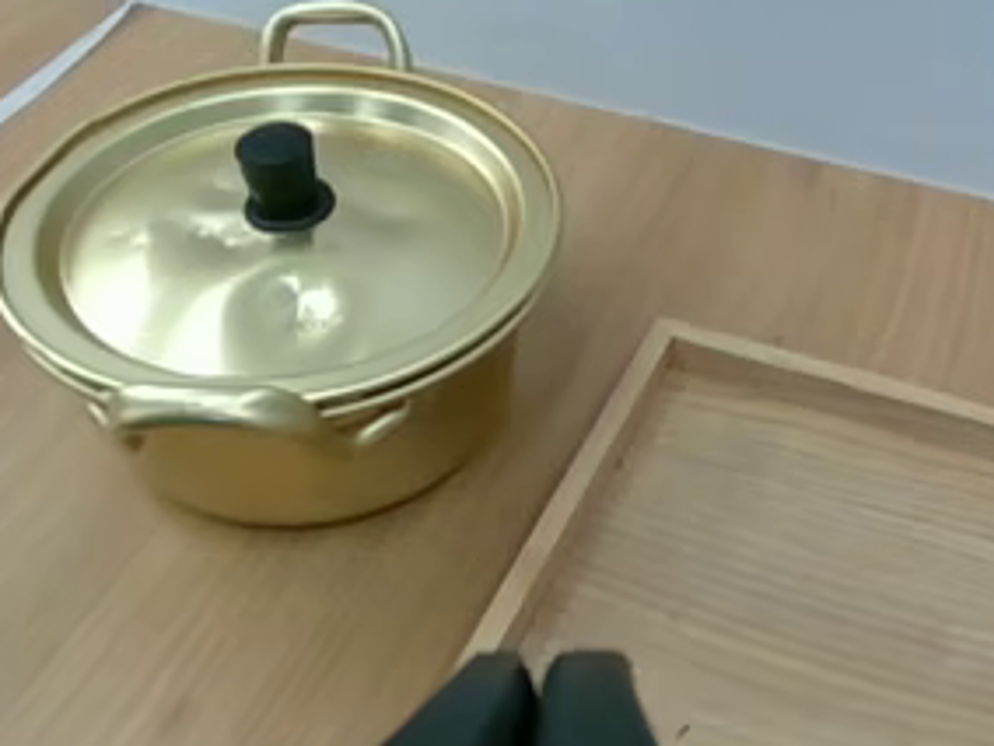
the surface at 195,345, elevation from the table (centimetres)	7.2
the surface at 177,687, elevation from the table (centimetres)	0.0
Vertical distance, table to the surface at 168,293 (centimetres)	7.1
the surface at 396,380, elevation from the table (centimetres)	7.0
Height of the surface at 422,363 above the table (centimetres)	7.1
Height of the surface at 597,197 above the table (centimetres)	0.0
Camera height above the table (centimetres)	32.9
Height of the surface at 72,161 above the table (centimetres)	7.1
